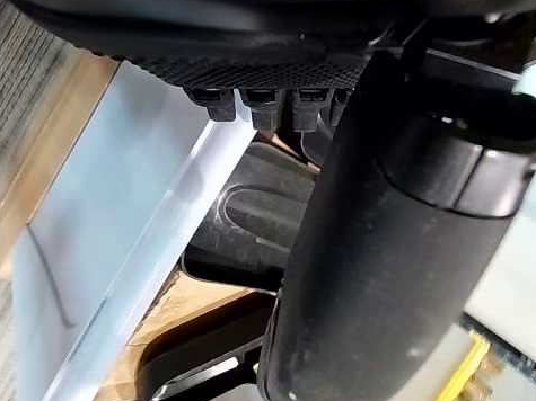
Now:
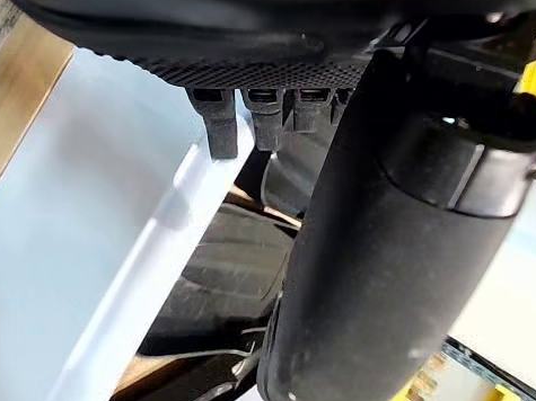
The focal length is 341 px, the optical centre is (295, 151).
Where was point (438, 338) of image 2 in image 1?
on the gripper
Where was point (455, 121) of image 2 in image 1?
on the gripper
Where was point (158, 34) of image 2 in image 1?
on the gripper
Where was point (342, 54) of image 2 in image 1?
on the gripper
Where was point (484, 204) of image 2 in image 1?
on the gripper
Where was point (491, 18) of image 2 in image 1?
on the gripper
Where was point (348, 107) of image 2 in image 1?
on the gripper
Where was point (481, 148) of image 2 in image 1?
on the gripper
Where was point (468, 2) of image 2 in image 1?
on the gripper
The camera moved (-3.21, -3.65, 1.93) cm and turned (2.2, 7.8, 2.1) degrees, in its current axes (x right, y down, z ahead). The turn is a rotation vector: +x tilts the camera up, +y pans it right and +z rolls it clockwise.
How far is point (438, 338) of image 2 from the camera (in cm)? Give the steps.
Match in image 1: it moves with the camera, so can't triangulate
Estimated depth: about 8.0 cm
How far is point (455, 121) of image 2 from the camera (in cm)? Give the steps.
Match in image 1: it moves with the camera, so can't triangulate
Estimated depth: about 5.9 cm
